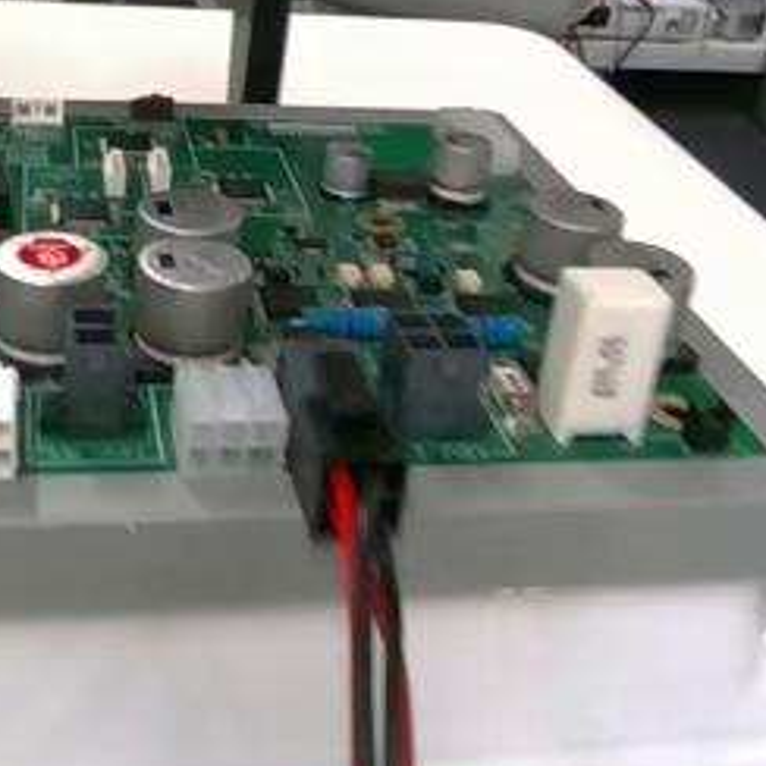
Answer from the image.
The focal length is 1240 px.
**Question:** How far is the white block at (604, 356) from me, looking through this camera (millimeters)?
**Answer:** About 181 mm

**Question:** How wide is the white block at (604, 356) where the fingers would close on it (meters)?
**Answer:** About 0.016 m

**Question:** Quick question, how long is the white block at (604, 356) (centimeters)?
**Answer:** About 2.6 cm

